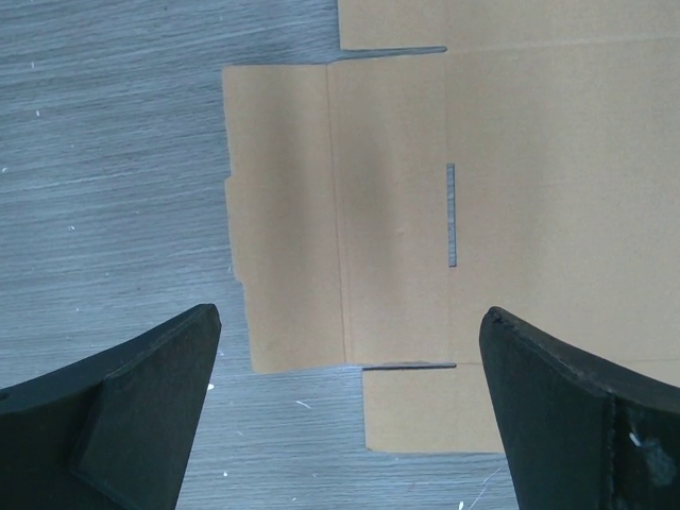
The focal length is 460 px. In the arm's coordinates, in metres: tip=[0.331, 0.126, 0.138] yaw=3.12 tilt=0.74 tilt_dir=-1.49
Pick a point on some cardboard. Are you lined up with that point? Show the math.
Cardboard: at (612, 112)
Where the gripper would land, going straight down: (368, 260)
Offset right in the image: about 0.133 m
Offset up in the image: about 0.084 m
Image right, in the arm's axes = (cos(yaw), sin(yaw)) = (cos(3.12), sin(3.12)) = (-1.000, 0.022)
Image up, in the arm's axes = (-sin(yaw), cos(yaw)) = (-0.022, -1.000)
Move = offset right * image right + offset up * image up = 0.133 * (-1.000, 0.022) + 0.084 * (-0.022, -1.000) = (-0.135, -0.081) m
New position = tip + move = (0.331, 0.126) + (-0.135, -0.081) = (0.196, 0.045) m
Distance to move = sqrt((-0.135)^2 + (-0.081)^2) = 0.157 m
Lined up (within 0.02 m)? 0.157 >= 0.02, so no
